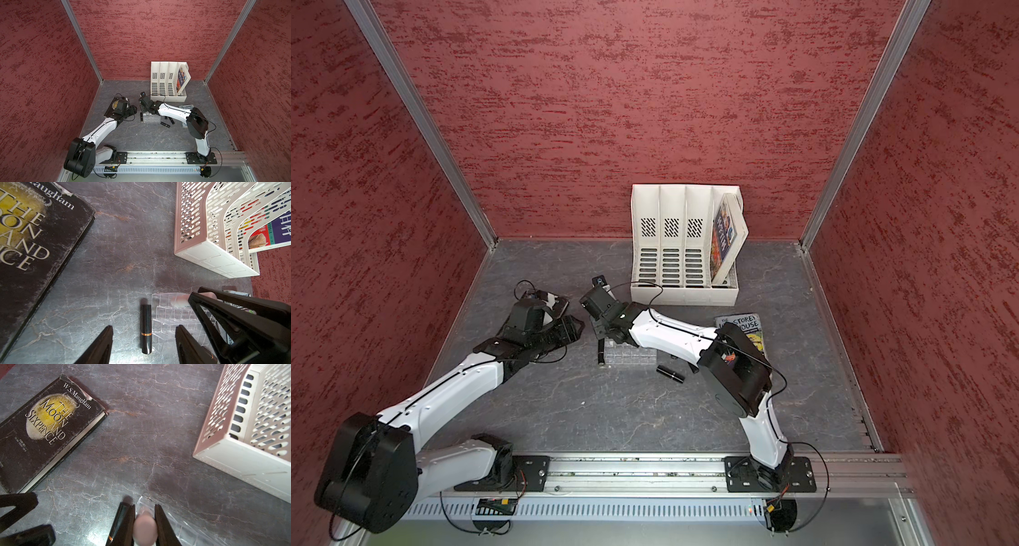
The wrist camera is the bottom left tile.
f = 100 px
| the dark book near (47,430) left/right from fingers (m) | 0.20 to the left |
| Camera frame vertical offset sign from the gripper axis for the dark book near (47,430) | up |
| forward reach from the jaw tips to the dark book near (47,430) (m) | 0.14 |
